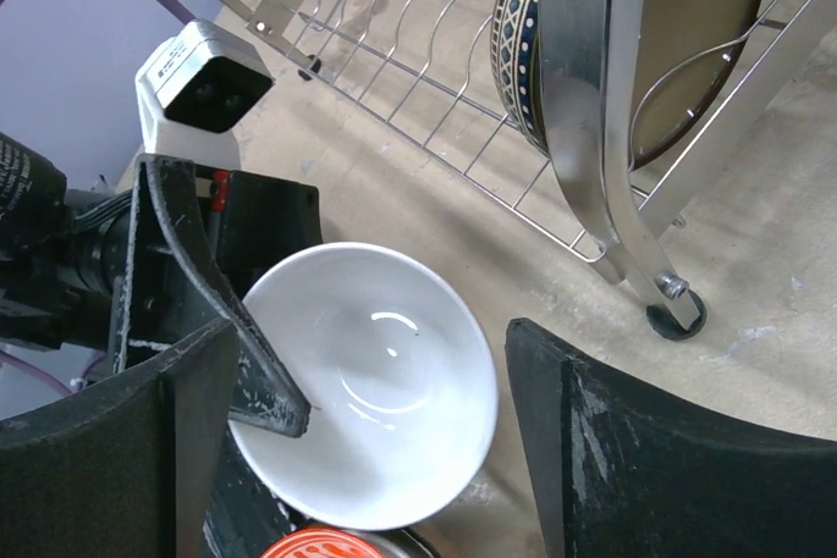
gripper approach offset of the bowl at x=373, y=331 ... 4 cm
